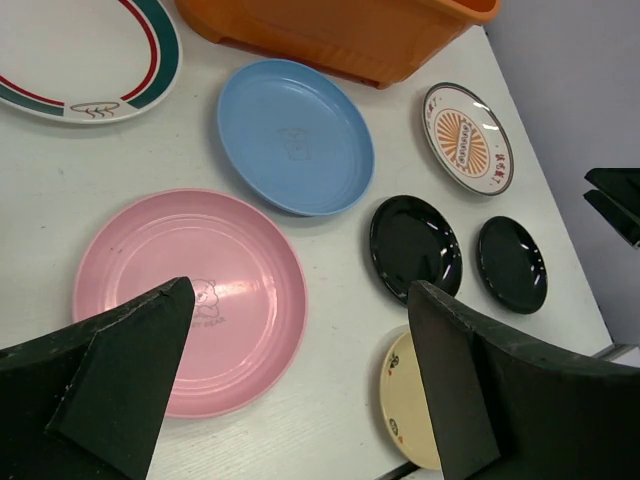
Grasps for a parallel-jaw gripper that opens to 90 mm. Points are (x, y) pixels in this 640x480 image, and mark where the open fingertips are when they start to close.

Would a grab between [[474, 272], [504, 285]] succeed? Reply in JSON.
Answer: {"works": false, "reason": "finger_hits_object"}

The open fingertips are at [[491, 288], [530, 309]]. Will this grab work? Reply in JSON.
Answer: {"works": false, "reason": "too_narrow"}

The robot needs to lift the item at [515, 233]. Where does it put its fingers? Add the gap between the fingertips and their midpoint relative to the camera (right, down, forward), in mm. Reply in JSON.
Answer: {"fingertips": [[509, 271], [513, 329]], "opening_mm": 88, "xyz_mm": [291, 81, 570]}

